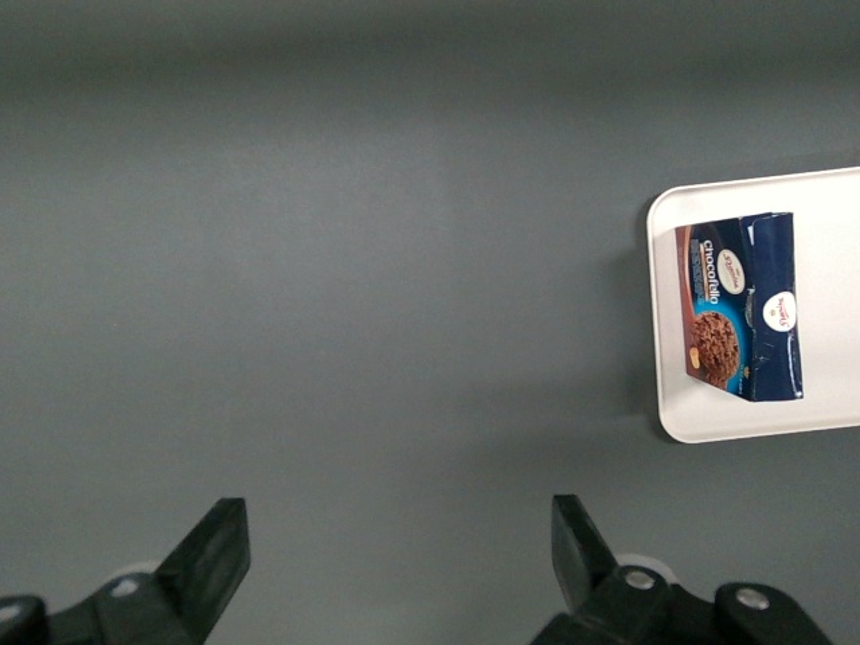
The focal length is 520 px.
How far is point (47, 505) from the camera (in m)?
0.576
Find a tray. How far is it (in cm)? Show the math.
Location: (696, 413)
Edge pixels: (752, 179), (768, 434)
Apparent span = sqrt((768 - 752)^2 + (434 - 179)^2) = 256 px
Physical span ≈ 26.9 cm
Depth = focal length * physical span / apparent span = 520 * 26.9 / 256 = 54.6 cm
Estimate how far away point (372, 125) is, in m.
0.533
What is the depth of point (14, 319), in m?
0.553
